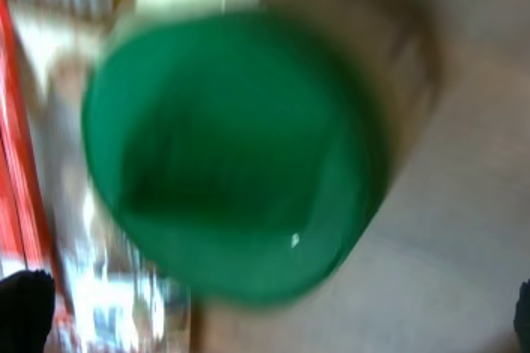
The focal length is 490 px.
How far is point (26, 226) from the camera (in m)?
0.209
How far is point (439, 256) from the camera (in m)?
0.173
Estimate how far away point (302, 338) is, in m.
0.209
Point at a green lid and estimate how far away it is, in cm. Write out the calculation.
Location: (233, 123)
Opposite edges: (144, 32), (333, 267)
Apparent size = √((333 - 144)² + (267 - 32)²) = 302 px
Real size ≈ 5.8 cm
Distance from the camera = focal length × real size / apparent size = 490 × 5.8 / 302 = 9.4 cm
